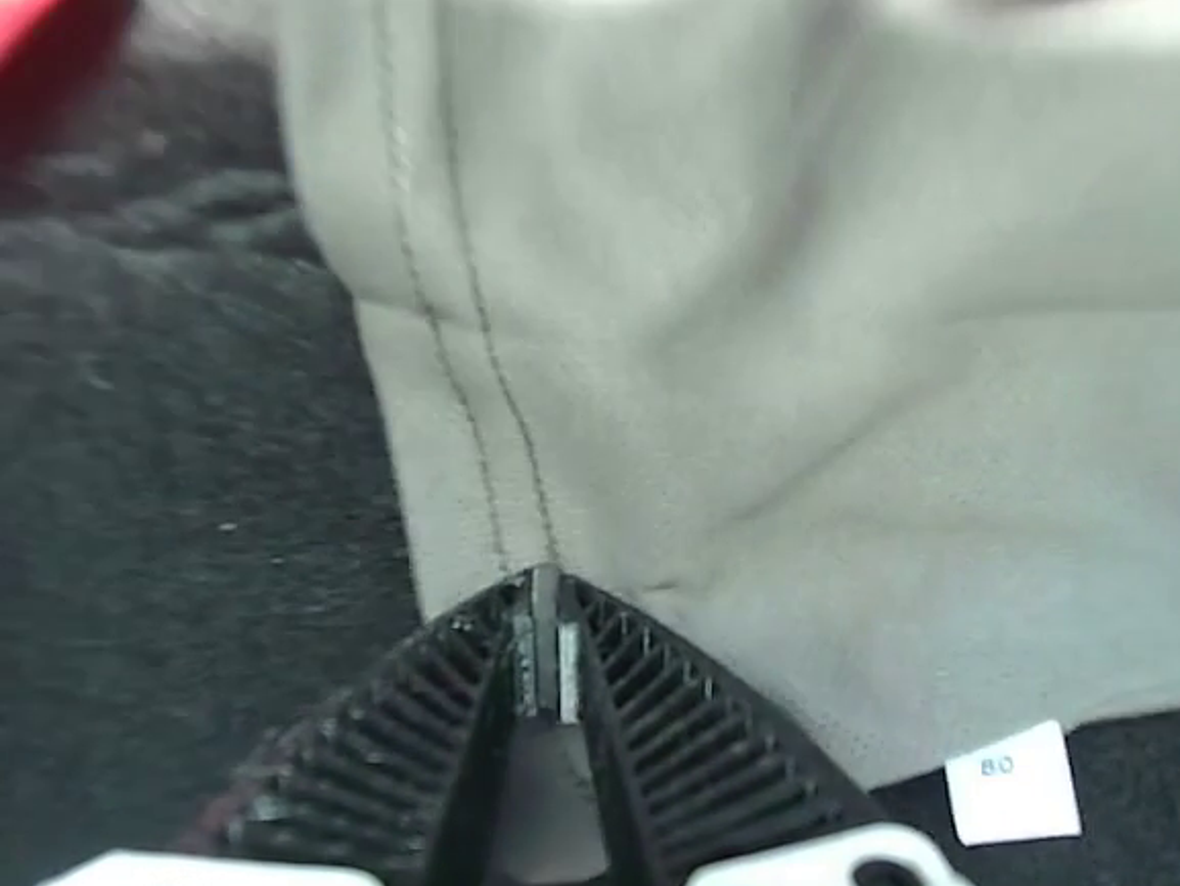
Q: how far is the small white label at (1003, 778) from the shirt at (819, 389) in real life
Give it in mm.
A: 78 millimeters
Q: What's the grasp width for the small white label, in mm?
A: 21 millimeters
